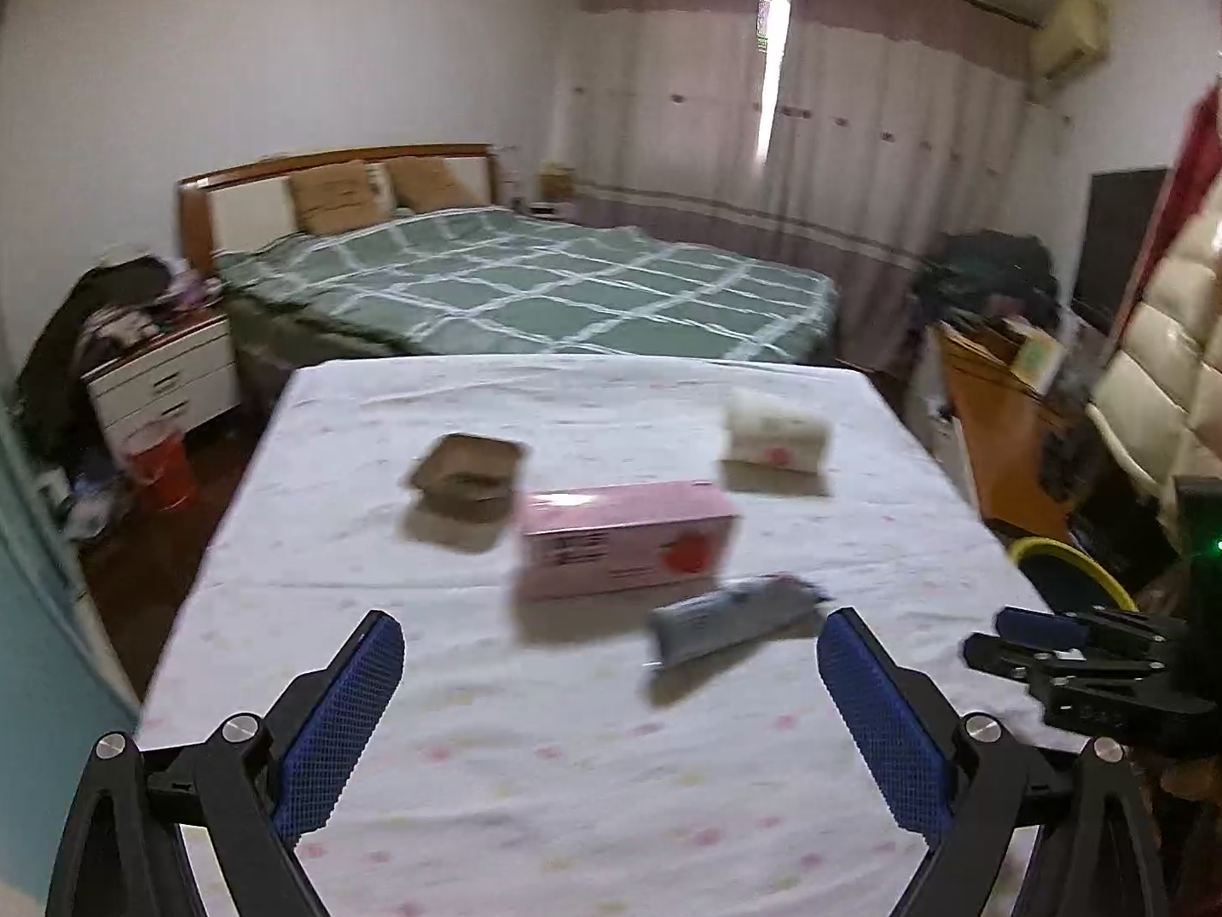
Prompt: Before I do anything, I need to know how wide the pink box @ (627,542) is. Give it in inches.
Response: 2.4 in

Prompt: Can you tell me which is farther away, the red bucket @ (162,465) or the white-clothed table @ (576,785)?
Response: the red bucket

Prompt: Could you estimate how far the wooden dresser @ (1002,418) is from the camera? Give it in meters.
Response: 1.106 m

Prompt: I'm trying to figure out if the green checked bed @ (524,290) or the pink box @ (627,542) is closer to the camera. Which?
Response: the pink box

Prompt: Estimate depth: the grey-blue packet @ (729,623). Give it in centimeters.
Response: 27.0 cm

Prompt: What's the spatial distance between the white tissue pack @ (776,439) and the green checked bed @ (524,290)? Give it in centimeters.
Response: 124.5 cm

